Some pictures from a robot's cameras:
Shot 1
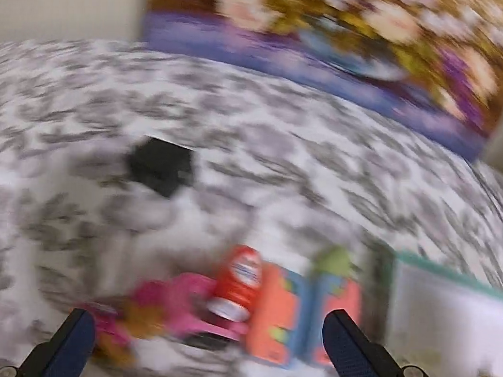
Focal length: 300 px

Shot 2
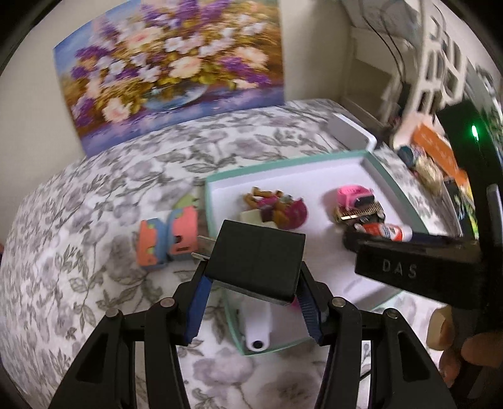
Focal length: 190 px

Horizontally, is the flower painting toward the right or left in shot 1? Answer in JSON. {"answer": "right"}
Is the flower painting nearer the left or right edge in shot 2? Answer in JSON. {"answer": "left"}
